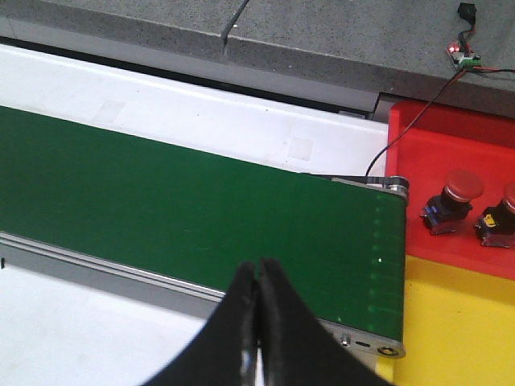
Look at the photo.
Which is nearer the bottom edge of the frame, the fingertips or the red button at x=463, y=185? The fingertips
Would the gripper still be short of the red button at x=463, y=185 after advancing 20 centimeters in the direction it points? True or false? True
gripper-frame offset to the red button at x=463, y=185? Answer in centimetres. Right 20.9 centimeters, then down 7.1 centimeters, then forward 27.3 centimeters
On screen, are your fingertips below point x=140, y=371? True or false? False
